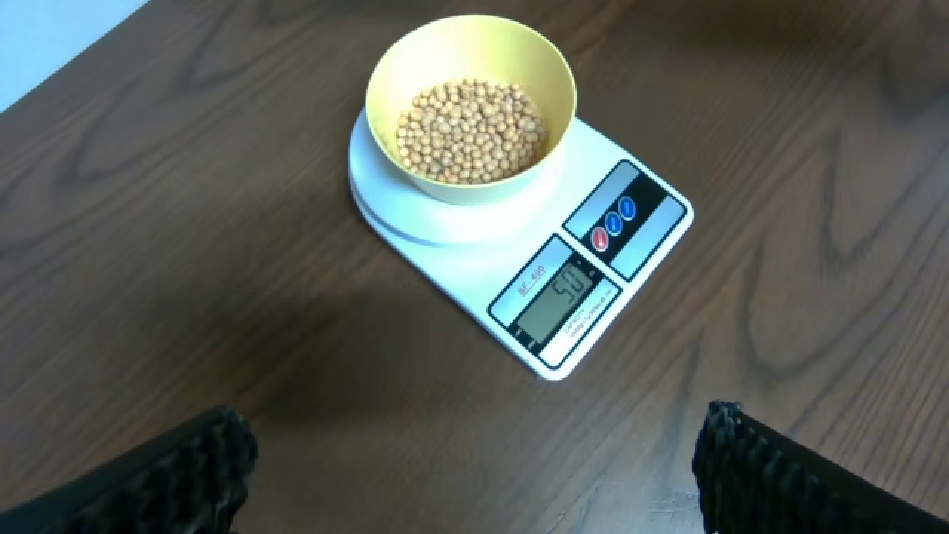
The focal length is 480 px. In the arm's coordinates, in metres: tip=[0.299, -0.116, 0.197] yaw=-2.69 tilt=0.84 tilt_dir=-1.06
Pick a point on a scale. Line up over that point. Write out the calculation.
Scale: at (541, 258)
Where the gripper would land: (497, 454)
Error right in the picture ≈ 0.029 m
Error up in the picture ≈ 0.114 m
Picture right, in the arm's axes = (cos(yaw), sin(yaw)) = (cos(-2.69), sin(-2.69)) = (-0.900, -0.436)
Picture up, in the arm's axes = (-sin(yaw), cos(yaw)) = (0.436, -0.900)
Move = error right · picture right + error up · picture up = 0.029 · (-0.900, -0.436) + 0.114 · (0.436, -0.900) = (0.024, -0.115) m
New position = tip + move = (0.299, -0.116) + (0.024, -0.115) = (0.323, -0.231) m
Length of the move = √(0.024² + (-0.115)²) = 0.117 m
Already lined up (within 0.02 m)? 0.117 ≥ 0.02, so no
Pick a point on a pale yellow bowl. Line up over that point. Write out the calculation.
Pale yellow bowl: at (472, 45)
Where the gripper would land: (497, 454)
Error right in the picture ≈ -0.013 m
Error up in the picture ≈ 0.239 m
Picture right, in the arm's axes = (cos(yaw), sin(yaw)) = (cos(-2.69), sin(-2.69)) = (-0.900, -0.436)
Picture up, in the arm's axes = (-sin(yaw), cos(yaw)) = (0.436, -0.900)
Move = error right · picture right + error up · picture up = -0.013 · (-0.900, -0.436) + 0.239 · (0.436, -0.900) = (0.116, -0.209) m
New position = tip + move = (0.299, -0.116) + (0.116, -0.209) = (0.415, -0.325) m
Length of the move = √(0.116² + (-0.209)²) = 0.239 m
Already lined up (within 0.02 m)? 0.239 ≥ 0.02, so no
